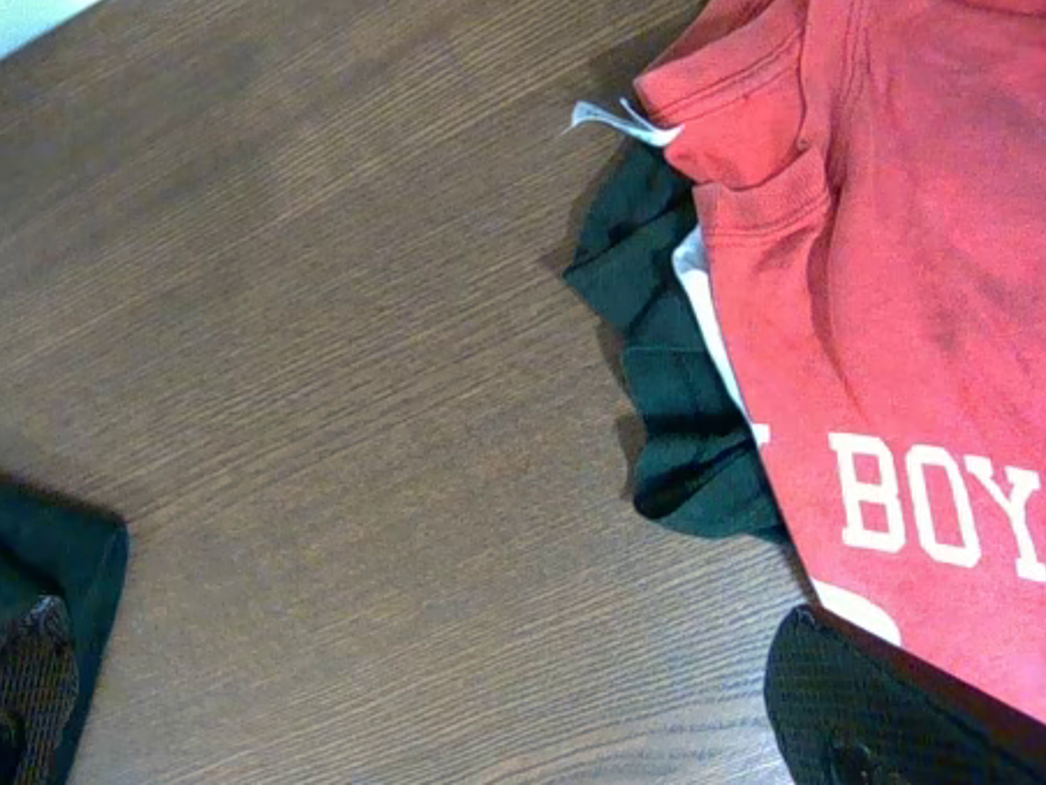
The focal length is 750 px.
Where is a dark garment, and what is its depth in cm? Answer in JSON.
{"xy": [700, 492], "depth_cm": 28.6}
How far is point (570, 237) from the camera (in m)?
0.315
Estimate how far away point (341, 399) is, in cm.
32.9
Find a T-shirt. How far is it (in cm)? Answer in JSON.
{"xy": [917, 147], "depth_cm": 26.9}
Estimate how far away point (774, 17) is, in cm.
28.5
